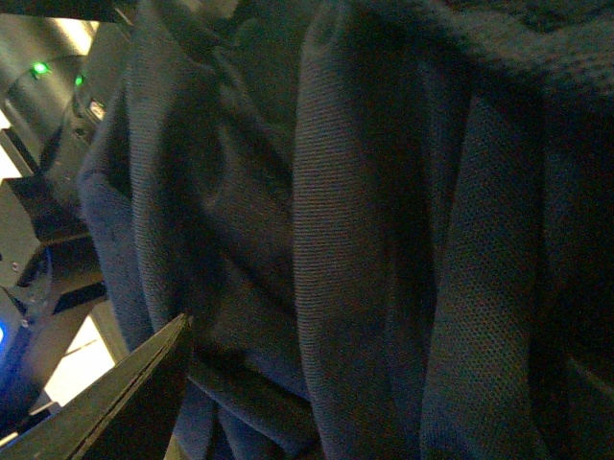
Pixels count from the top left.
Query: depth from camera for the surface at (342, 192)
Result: That's 80 millimetres.
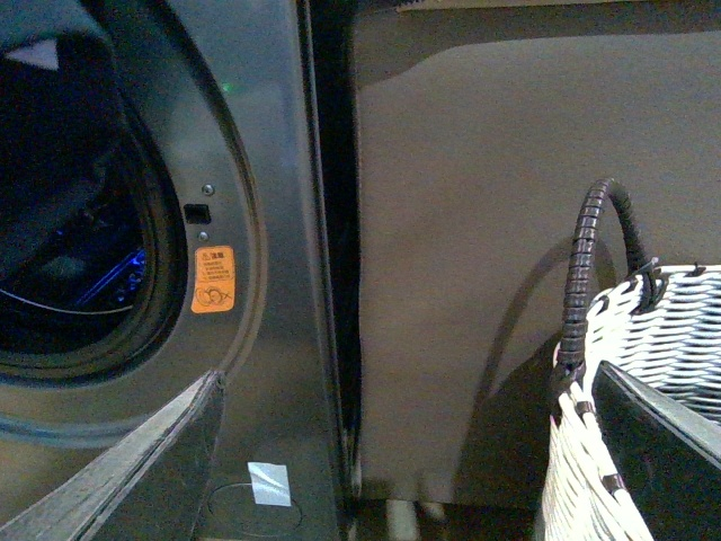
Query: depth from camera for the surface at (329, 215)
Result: That's 339 millimetres.
